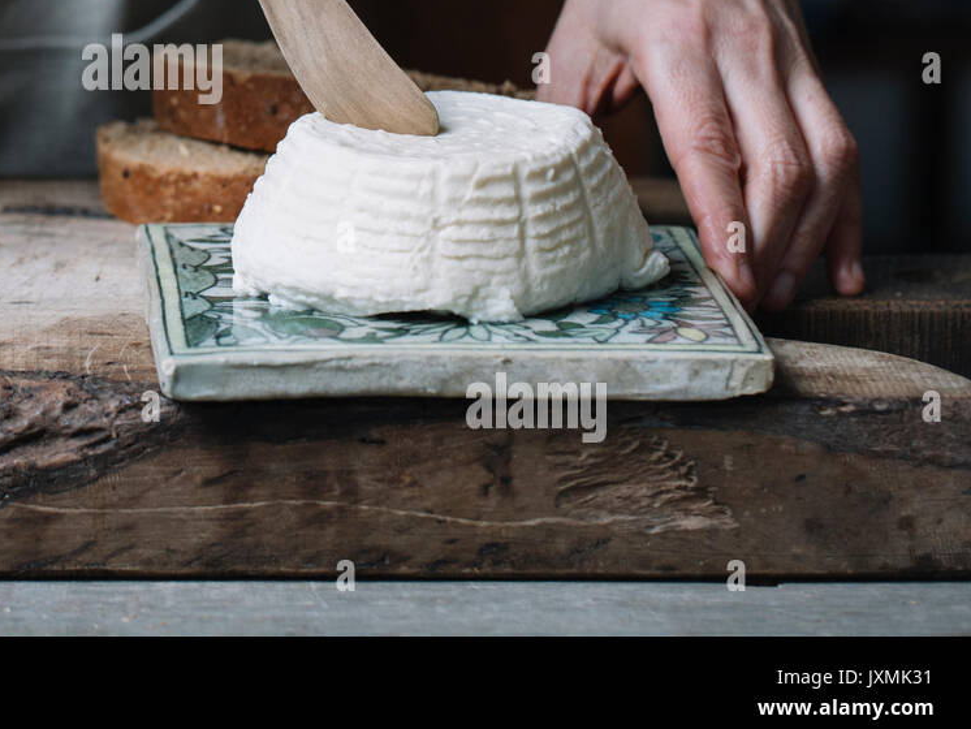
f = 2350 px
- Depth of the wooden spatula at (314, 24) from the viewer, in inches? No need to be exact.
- That's 25 inches.
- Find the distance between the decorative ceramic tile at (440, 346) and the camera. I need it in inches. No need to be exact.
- The depth is 23 inches.
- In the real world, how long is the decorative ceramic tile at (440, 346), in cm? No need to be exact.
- My estimate is 15 centimetres.
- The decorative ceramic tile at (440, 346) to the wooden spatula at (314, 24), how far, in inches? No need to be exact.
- Straight line: 4 inches.
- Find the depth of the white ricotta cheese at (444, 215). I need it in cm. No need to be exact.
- Looks like 59 centimetres.
